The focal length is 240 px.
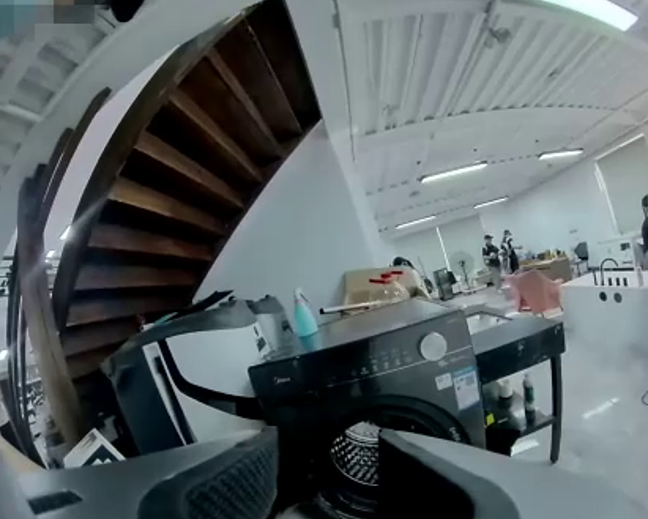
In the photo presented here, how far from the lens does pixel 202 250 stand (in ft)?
6.667

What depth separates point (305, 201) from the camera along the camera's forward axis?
2.119m

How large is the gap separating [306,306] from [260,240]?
1323 millimetres

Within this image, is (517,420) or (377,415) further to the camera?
(517,420)

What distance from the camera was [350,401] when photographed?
1.701ft

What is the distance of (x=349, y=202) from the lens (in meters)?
2.116

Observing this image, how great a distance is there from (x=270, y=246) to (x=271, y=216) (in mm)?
266

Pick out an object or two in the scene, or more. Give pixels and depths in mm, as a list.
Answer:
- machine [390,358]: 520 mm

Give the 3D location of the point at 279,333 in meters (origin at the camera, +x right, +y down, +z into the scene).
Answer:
(-0.310, 0.509, 1.582)

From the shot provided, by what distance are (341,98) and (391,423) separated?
2115 mm

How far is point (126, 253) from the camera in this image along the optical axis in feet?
4.314

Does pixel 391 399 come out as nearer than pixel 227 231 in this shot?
Yes

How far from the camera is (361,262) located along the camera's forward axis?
2056 mm

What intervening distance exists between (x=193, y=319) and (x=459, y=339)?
89.1 cm

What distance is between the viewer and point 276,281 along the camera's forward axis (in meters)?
2.057

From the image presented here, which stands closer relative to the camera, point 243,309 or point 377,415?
point 377,415

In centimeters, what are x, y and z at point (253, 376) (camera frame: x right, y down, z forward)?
(-19.7, 31.3, 58.1)

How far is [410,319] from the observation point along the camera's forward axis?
0.580 meters
